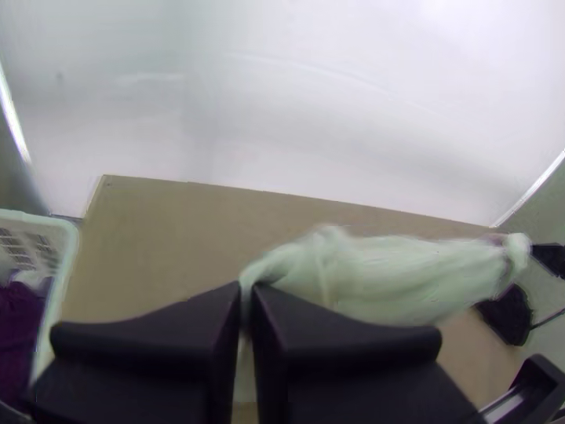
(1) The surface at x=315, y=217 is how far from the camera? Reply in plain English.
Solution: Maybe 22.2 in.
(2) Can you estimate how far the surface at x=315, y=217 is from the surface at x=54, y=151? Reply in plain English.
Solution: Roughly 30.2 in.
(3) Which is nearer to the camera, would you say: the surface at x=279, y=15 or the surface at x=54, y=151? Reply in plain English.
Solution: The surface at x=279, y=15 is closest.
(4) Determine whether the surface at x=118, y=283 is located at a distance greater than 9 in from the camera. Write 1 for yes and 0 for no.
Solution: 1
